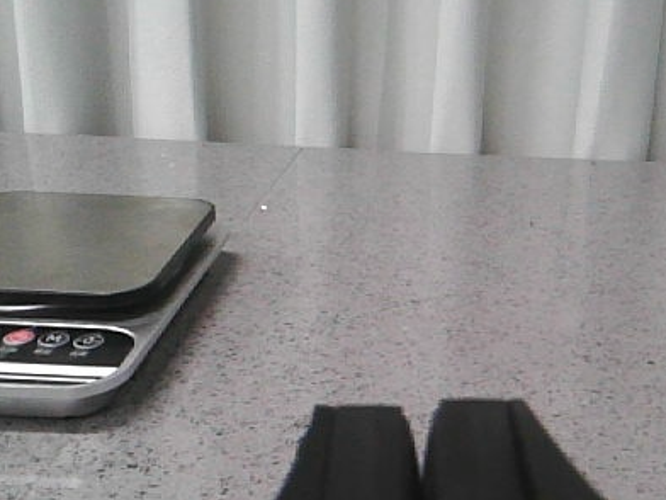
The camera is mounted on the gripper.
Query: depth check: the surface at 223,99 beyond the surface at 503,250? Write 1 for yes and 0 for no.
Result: 1
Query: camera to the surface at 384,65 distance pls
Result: 78.4 centimeters
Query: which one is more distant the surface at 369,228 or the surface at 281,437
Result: The surface at 369,228
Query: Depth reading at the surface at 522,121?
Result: 78.2 centimeters
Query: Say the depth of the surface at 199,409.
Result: 34.7 centimeters
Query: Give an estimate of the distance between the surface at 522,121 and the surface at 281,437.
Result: 53.4 centimeters
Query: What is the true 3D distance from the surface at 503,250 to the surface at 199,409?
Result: 25.1 centimeters
